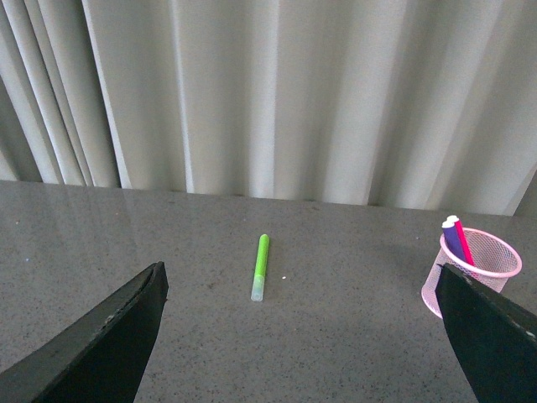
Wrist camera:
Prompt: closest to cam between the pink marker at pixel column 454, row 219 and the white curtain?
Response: The pink marker.

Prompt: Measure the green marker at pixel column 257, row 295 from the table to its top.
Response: ~1.6 centimetres.

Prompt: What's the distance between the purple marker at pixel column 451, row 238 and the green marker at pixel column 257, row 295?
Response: ~25.6 centimetres.

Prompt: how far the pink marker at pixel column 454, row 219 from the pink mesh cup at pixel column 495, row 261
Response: ~9.8 centimetres.

